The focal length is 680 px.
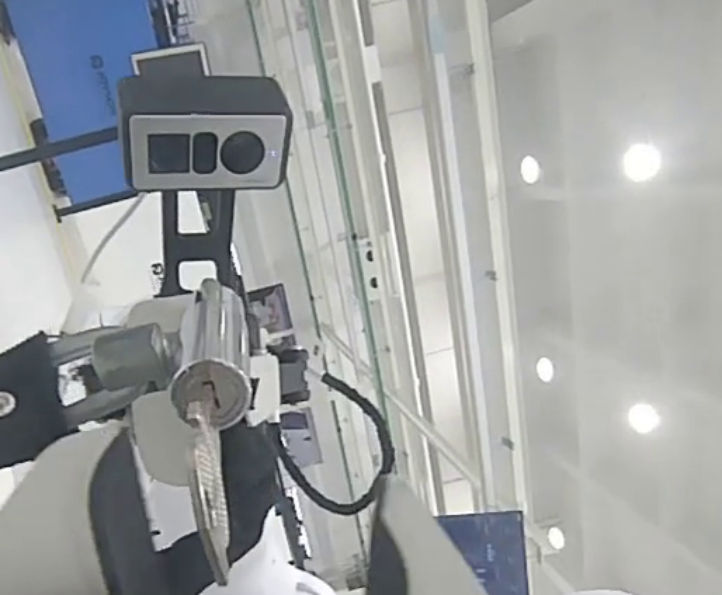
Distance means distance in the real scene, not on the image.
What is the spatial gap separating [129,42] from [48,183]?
91.0 centimetres

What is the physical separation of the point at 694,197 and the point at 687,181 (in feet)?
0.33

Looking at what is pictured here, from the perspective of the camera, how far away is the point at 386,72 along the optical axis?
17.192 feet

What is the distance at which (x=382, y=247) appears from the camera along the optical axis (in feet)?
18.42

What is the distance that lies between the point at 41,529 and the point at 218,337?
7.4cm

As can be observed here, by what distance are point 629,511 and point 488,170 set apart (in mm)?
2539

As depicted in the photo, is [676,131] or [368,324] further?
[368,324]

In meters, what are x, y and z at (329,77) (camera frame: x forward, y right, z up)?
(5.255, -0.240, 1.511)

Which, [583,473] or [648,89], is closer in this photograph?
[648,89]

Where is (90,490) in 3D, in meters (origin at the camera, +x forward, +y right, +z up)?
(0.099, -0.043, -0.029)

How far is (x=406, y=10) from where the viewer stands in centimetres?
516.3

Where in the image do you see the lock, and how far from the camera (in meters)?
(201, 388), 0.149 meters

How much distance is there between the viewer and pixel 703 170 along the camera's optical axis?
4.23m

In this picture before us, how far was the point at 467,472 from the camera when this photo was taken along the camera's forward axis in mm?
5447

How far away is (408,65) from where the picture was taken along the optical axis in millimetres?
5233

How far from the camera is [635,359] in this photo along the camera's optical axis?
4610 mm

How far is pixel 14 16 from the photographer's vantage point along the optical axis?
3.73 m

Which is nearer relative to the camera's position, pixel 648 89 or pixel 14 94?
pixel 14 94

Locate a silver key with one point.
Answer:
(214, 505)
